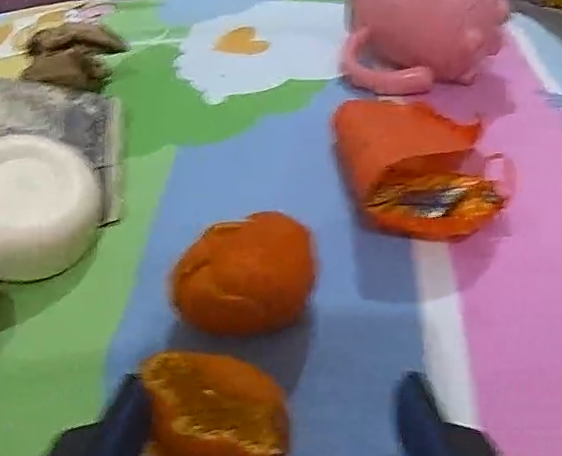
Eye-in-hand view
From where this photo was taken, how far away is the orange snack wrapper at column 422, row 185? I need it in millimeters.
Depth: 178 mm.

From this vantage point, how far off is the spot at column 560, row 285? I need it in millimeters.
About 164 mm.

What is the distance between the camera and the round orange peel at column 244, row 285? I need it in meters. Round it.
It's about 0.13 m away.

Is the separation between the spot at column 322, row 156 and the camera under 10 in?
Yes

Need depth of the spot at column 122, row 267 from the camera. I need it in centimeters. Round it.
It's 17 cm away.

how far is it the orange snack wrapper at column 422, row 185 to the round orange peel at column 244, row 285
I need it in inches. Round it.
About 3 in.

